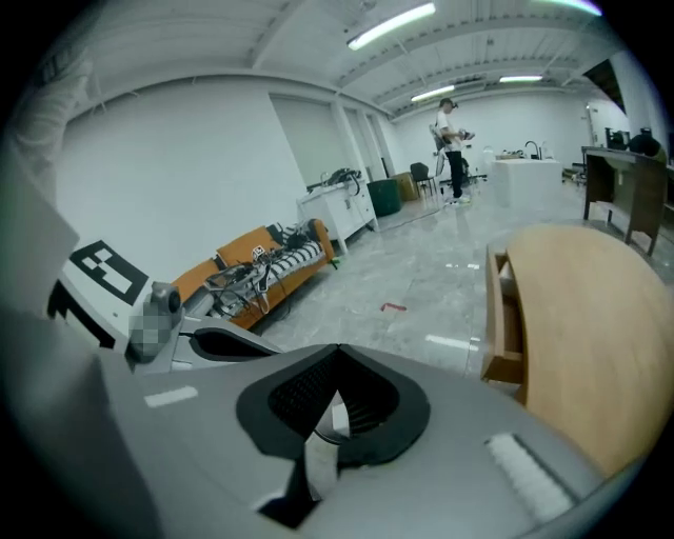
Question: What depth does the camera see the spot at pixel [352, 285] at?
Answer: 1.27 m, roughly.

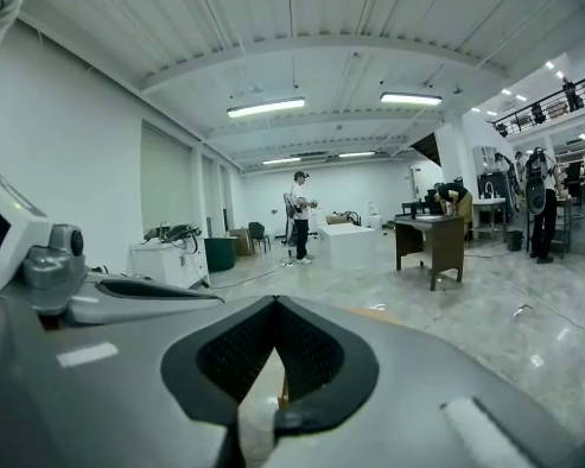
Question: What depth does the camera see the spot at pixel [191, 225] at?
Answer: 3.31 m, roughly.

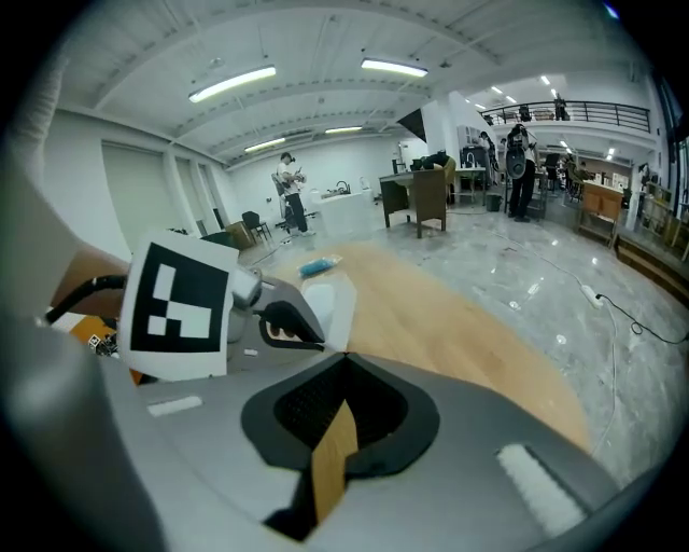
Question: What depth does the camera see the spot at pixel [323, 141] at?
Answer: 4.37 m, roughly.

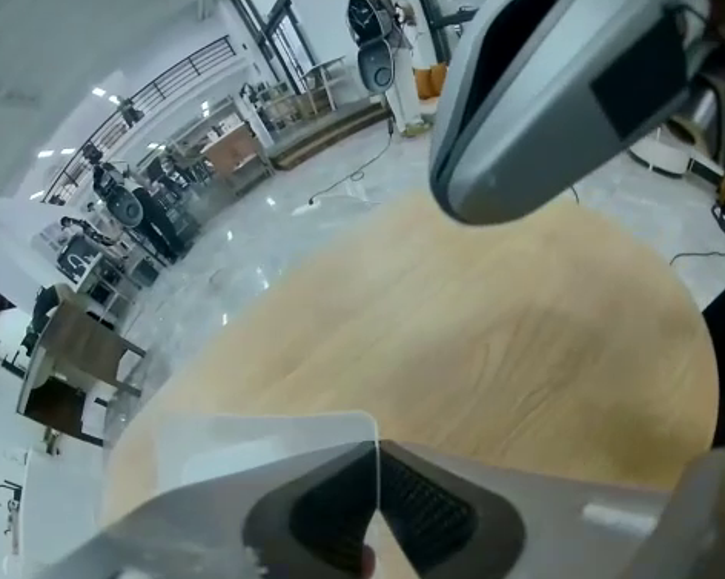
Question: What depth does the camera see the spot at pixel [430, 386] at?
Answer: 0.17 m, roughly.

